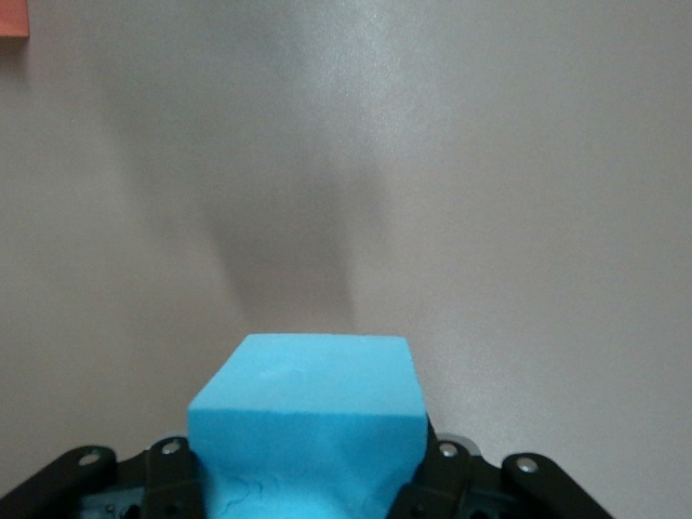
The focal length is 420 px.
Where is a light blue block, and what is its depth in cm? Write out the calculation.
Pixel: (308, 426)
Edges: (188, 426), (426, 426)
Span in pixels = 426 - 188 = 238 px
Actual span ≈ 6.1 cm
Depth = focal length × actual span / span in pixels = 420 × 6.1 / 238 = 10.8 cm
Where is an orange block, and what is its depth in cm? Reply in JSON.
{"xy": [20, 26], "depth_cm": 23.7}
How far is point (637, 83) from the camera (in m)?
0.229
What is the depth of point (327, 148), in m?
0.241
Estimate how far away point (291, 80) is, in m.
0.238
